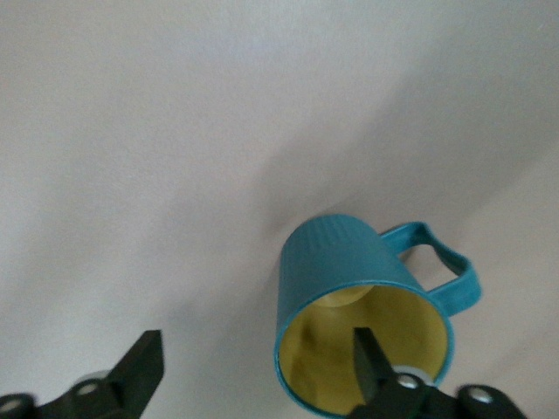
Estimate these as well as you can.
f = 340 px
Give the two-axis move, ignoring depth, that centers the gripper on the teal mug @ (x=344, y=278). Right 4 cm / up 3 cm.
